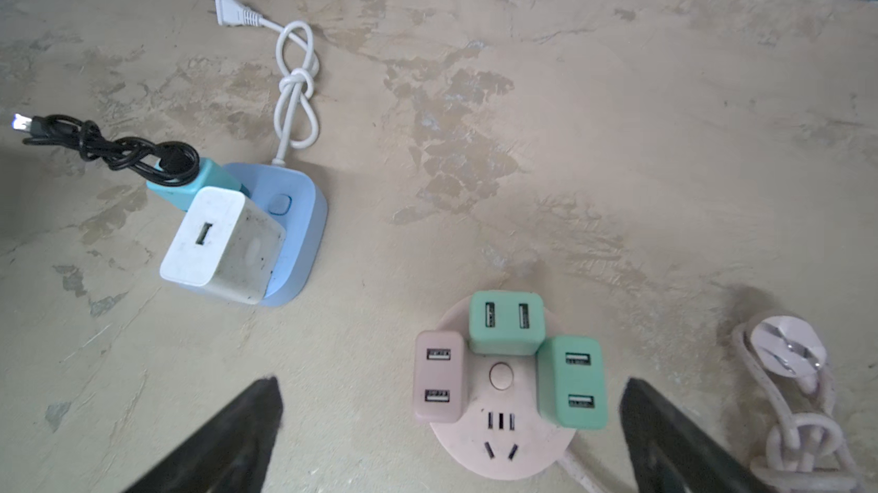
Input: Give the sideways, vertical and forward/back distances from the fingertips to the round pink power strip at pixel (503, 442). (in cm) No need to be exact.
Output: right 3 centimetres, down 12 centimetres, forward 7 centimetres
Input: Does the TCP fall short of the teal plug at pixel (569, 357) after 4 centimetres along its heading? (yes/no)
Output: yes
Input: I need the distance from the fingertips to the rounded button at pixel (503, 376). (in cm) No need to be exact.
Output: 14 centimetres
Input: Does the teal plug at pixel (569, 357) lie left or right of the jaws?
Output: right
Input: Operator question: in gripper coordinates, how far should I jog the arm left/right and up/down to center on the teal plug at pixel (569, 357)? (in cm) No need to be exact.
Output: right 6 centimetres, down 6 centimetres
